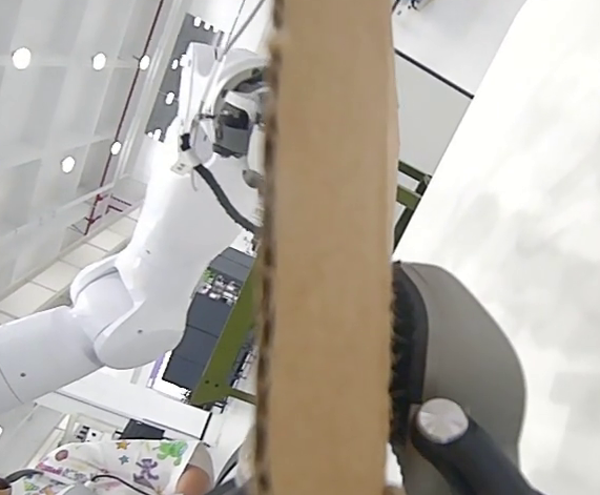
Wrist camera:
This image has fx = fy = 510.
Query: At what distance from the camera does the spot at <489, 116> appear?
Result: Approx. 0.55 meters
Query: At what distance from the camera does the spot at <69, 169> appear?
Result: Approx. 7.37 meters
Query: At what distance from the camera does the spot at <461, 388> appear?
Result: Approx. 0.09 meters
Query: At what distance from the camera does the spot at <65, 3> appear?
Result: Approx. 6.18 meters
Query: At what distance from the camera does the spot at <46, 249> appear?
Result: Approx. 7.28 meters
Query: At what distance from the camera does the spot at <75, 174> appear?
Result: Approx. 7.49 meters
